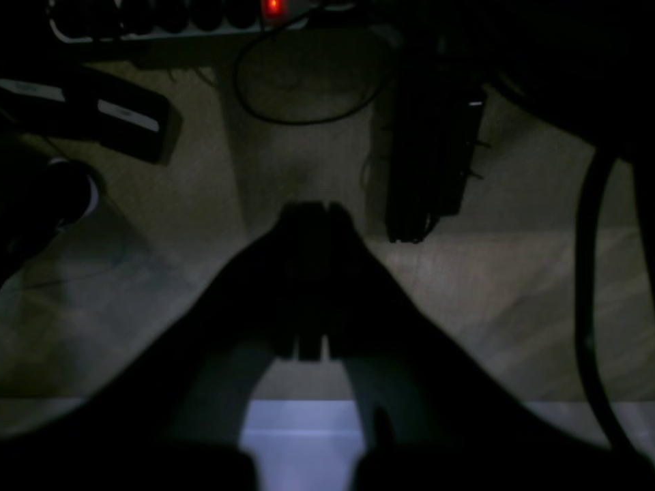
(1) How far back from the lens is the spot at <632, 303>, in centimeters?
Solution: 82.8 centimeters
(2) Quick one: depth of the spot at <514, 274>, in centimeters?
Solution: 77.3 centimeters
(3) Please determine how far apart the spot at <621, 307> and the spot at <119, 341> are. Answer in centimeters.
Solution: 114.9 centimeters
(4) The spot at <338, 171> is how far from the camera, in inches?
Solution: 24.0 inches
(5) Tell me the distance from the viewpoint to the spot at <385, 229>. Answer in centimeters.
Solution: 68.0 centimeters
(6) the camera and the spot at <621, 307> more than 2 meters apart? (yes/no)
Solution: no
